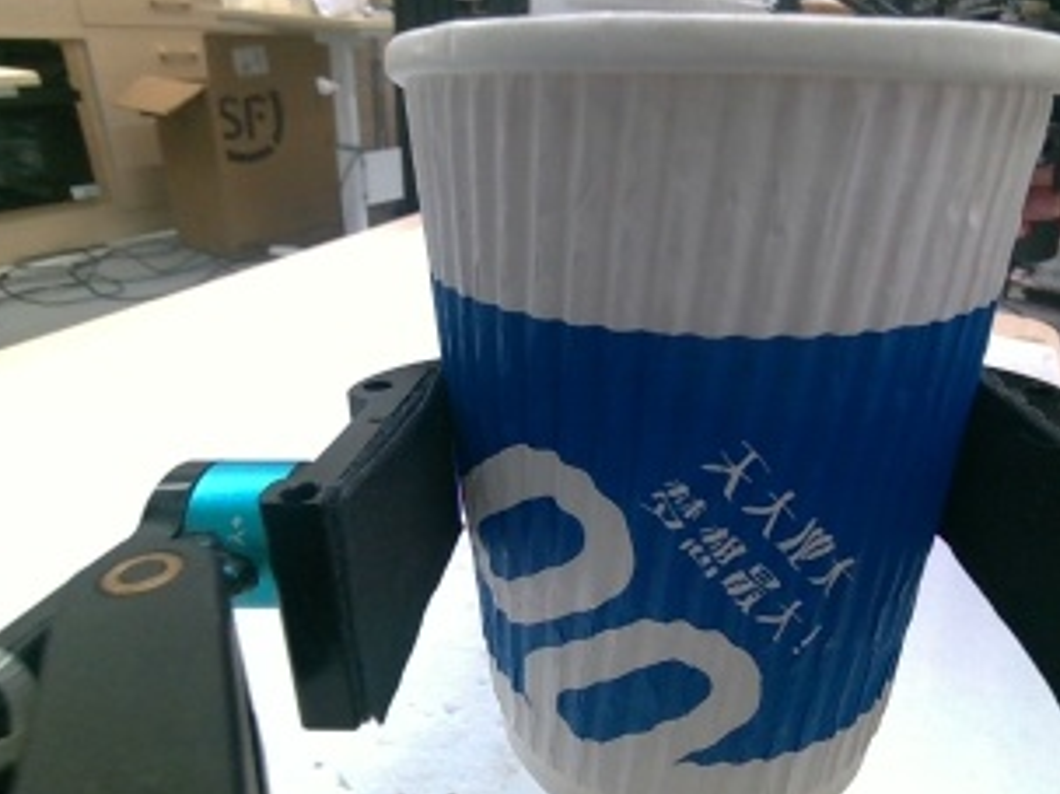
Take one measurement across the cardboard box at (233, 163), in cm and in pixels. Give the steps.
True size ≈ 61.1 cm
Edges: (218, 35), (244, 250)
Size in the image = √((244 - 218)² + (250 - 35)²) = 217 px
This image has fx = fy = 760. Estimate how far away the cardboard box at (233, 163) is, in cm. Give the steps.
Distance = focal length · true size / size in the image = 760 · 61.1 / 217 = 214.0 cm
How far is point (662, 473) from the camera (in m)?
0.072
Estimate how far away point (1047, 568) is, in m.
0.079
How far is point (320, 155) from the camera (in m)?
2.482
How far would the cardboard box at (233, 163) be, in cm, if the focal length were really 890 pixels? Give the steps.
Distance = focal length · true size / size in the image = 890 · 61.1 / 217 = 250.6 cm
